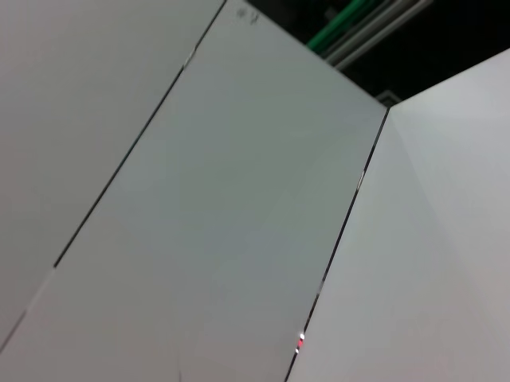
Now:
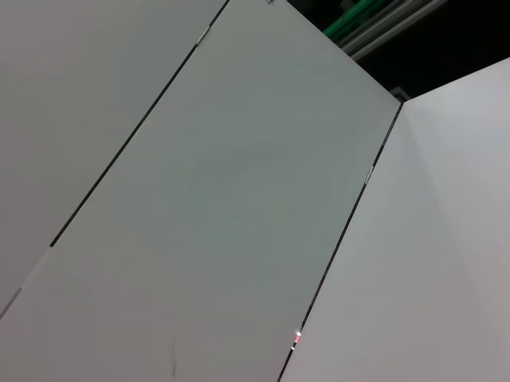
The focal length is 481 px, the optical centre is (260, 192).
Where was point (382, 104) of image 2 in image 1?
[368, 111]
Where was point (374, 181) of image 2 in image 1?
[366, 186]
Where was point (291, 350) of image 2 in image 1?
[295, 353]
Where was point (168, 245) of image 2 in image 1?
[169, 259]
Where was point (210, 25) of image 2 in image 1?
[196, 47]
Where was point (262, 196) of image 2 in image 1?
[258, 206]
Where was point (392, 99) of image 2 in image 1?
[378, 105]
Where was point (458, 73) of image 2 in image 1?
[445, 74]
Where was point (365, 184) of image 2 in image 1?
[357, 189]
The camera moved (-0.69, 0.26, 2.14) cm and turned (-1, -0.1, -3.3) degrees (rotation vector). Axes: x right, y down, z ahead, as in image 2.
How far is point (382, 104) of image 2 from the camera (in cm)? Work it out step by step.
Match in image 1: (368, 111)
Lens distortion: small
Without the rotation = (368, 111) rotated by (1, 0.1, 3.3) degrees = (374, 109)
Disparity in x = 374 - 382 = -8 px, too small to triangulate
Depth by eye ~ 85.6 cm
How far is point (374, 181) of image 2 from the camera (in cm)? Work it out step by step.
Match in image 1: (366, 186)
Lens distortion: small
Without the rotation = (366, 186) rotated by (1, 0.1, 3.3) degrees = (367, 184)
Disparity in x = 367 - 374 = -7 px, too small to triangulate
Depth by eye ~ 81.9 cm
